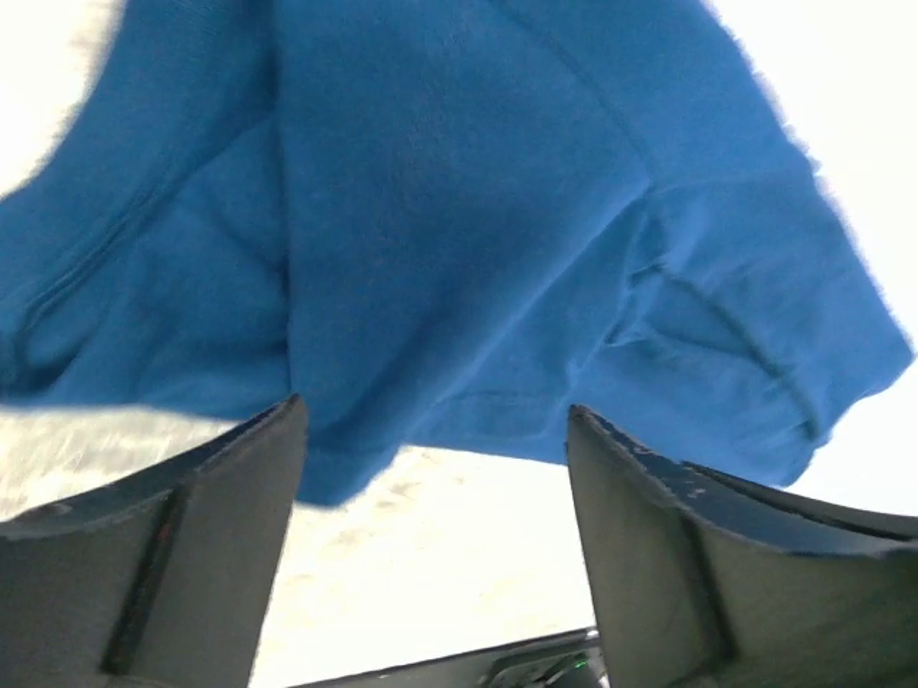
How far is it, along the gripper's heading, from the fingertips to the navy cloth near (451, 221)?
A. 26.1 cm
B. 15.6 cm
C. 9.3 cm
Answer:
C. 9.3 cm
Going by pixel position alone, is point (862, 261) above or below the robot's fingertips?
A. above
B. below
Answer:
A. above
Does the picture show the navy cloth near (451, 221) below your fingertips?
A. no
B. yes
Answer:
A. no
